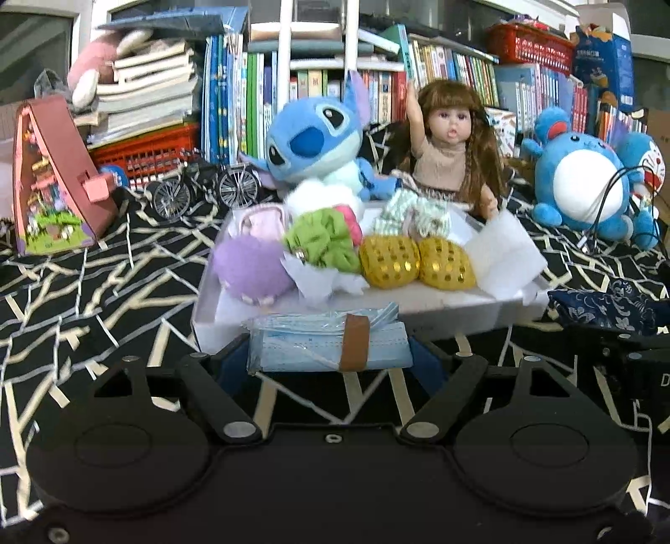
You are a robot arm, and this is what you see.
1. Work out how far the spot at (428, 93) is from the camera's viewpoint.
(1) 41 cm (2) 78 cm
(1) 41 cm
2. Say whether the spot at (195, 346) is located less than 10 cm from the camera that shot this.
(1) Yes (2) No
(2) No
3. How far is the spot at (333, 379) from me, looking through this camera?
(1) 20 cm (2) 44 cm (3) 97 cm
(1) 20 cm
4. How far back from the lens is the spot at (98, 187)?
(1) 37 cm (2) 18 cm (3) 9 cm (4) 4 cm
(1) 37 cm
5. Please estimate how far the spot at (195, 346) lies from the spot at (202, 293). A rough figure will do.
4 cm
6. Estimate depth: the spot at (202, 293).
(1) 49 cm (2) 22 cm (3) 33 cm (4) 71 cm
(2) 22 cm
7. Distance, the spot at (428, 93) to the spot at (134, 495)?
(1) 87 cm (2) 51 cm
(2) 51 cm
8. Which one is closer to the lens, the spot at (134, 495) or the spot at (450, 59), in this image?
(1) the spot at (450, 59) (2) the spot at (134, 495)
(2) the spot at (134, 495)
